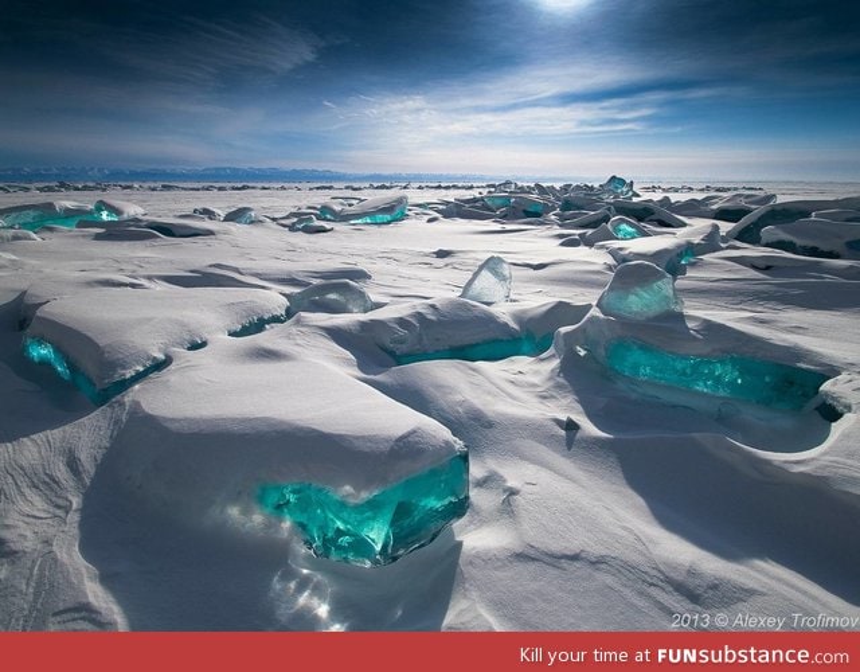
Figure out the length of the teal ice fragment located at x=716, y=374.
Answer: It measures roughly 120 cm.
